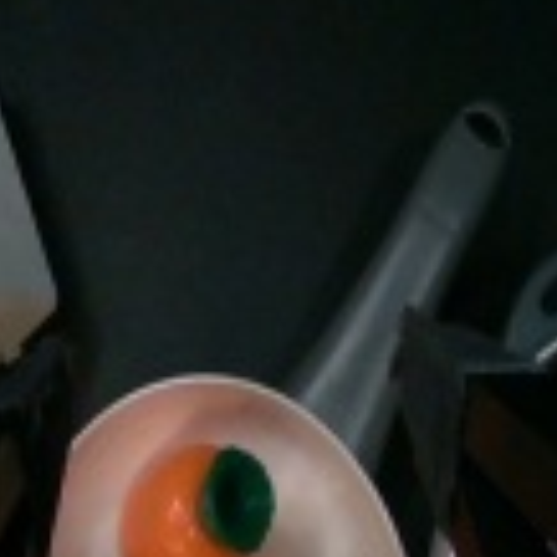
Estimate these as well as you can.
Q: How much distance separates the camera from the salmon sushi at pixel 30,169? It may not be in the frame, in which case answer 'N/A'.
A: N/A
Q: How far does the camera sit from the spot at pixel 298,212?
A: I'd estimate 273 millimetres.
